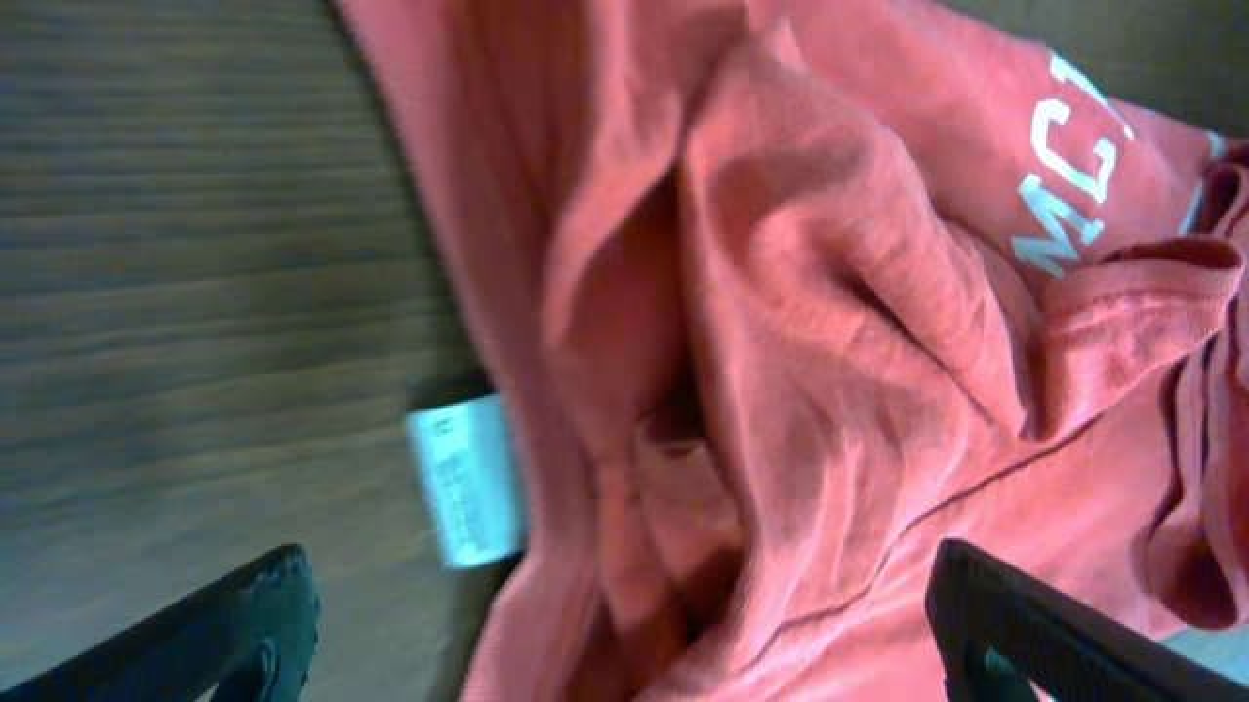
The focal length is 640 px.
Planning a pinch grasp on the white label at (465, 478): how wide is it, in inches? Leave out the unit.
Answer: 0.7
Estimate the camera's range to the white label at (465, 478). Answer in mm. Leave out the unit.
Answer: 129
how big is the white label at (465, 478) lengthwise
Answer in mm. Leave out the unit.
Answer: 34
